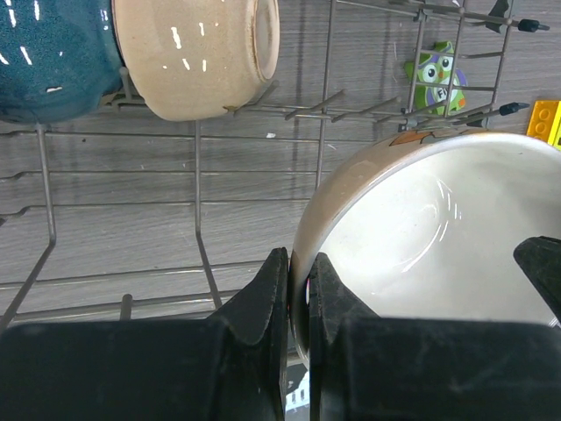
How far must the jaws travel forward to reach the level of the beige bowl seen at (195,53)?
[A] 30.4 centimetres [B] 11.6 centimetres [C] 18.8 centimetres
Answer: B
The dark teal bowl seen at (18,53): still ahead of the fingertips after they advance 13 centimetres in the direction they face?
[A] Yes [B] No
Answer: B
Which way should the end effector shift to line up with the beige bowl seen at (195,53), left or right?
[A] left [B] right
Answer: A
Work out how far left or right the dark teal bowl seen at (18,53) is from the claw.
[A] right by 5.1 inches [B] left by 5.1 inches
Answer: B
